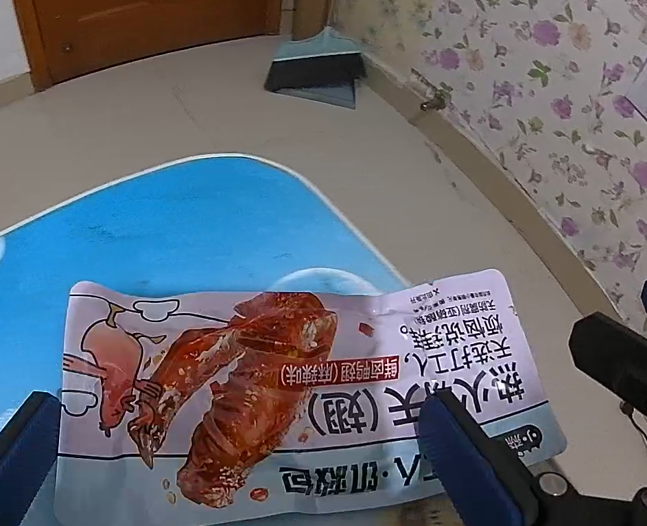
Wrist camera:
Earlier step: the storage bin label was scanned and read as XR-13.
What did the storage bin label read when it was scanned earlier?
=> The storage bin label read XR-13.
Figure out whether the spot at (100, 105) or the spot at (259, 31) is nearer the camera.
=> The spot at (100, 105)
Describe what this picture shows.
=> A gripper with dark blue fingertips is at a plastic food packet picturing reddish-brown meat, over a blue surface in a room with a wooden door, a broom and dustpan, and flowered wallpaper.
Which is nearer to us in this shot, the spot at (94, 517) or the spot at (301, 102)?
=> The spot at (94, 517)
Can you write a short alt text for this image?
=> A robot gripper's view of a printed snack packet above a blue surface, with a tiled floor and floral wall behind.
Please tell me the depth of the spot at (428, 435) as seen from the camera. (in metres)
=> 0.107 m
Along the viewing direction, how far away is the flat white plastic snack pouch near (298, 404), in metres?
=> 0.113 m
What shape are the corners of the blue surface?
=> The visible corner of the blue surface is rounded.
